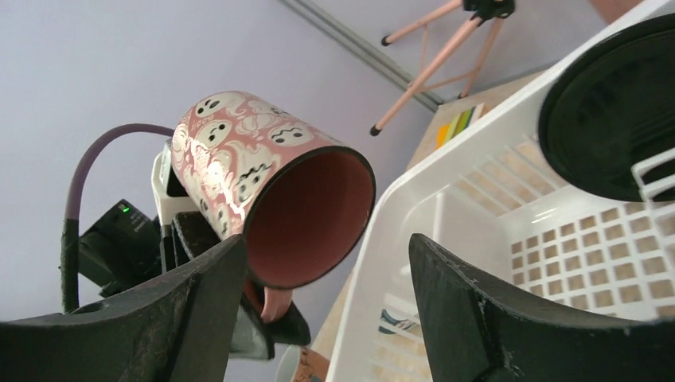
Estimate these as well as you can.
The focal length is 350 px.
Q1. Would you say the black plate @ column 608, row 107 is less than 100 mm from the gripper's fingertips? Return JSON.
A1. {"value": false}

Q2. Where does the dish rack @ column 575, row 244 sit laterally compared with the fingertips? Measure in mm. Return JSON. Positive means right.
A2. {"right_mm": 237}

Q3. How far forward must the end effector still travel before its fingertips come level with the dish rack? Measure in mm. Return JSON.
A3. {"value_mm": 96}

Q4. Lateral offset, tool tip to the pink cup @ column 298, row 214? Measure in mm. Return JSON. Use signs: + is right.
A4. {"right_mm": -19}

